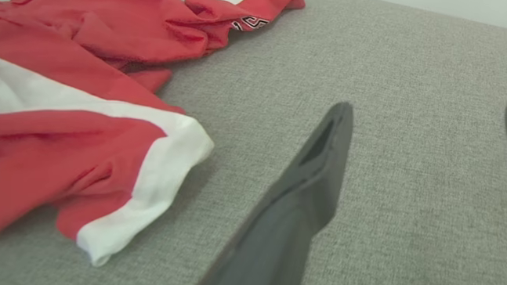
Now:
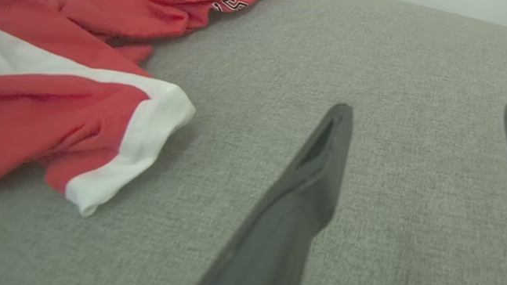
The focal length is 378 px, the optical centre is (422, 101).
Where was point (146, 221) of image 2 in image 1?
[163, 270]
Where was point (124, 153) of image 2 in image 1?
[138, 197]
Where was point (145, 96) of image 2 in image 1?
[160, 133]
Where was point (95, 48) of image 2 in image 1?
[109, 77]
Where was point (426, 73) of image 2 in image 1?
[456, 93]
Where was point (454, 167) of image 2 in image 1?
[492, 201]
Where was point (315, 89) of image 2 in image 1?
hidden
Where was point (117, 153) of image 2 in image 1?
[130, 197]
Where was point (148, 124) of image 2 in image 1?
[163, 164]
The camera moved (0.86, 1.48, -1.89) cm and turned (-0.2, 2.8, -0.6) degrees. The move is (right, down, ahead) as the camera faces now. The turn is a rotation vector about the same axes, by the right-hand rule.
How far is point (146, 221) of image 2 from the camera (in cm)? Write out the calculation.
In image 1: (163, 270)
Lens distortion: too large to triangulate
Depth by eye ~ 16.9 cm
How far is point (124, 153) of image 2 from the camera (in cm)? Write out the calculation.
In image 1: (138, 197)
Lens distortion: too large to triangulate
Depth by eye ~ 16.7 cm
